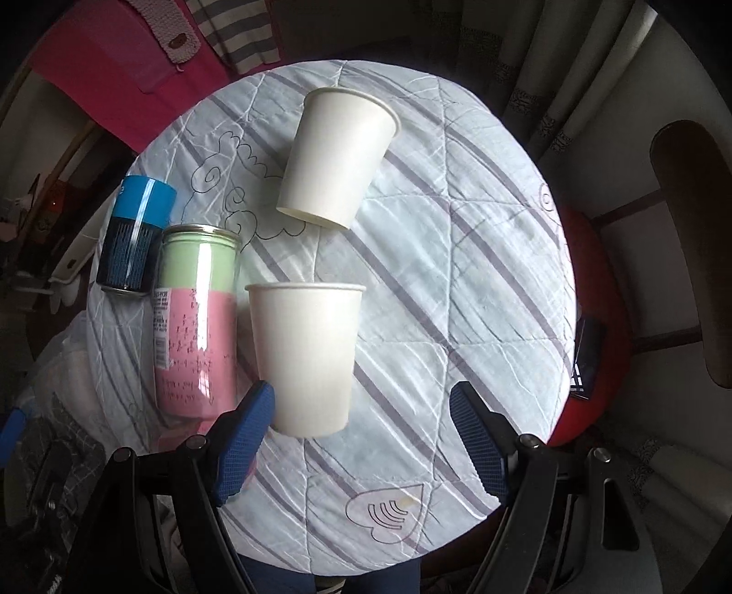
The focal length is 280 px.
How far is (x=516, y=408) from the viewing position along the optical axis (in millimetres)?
179

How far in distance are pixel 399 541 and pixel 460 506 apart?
0.062 meters

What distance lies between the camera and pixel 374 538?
185mm

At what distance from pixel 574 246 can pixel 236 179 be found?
0.583 meters

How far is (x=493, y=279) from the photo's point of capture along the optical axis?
18.6cm

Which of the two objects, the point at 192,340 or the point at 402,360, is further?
the point at 402,360

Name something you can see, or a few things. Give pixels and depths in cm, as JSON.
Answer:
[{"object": "pink-and-green can", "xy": [196, 320], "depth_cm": 16.0}, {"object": "quilted round desk", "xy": [457, 283], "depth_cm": 18.9}]

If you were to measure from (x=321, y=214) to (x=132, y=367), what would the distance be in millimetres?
263

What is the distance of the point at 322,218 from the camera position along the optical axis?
16.4cm

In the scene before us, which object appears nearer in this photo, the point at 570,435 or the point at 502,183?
the point at 502,183

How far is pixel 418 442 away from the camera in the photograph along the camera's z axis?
18.7 cm

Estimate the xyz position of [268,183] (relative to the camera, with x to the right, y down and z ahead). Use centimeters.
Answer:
(-7.9, -11.1, 21.4)

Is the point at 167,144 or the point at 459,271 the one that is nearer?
the point at 459,271

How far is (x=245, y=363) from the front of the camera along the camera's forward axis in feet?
0.681

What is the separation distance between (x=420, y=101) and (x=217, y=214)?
0.213m

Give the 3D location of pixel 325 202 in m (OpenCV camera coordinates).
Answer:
(-0.021, -0.066, 0.158)

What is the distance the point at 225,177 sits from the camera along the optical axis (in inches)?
8.77

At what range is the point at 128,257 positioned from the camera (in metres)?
0.185
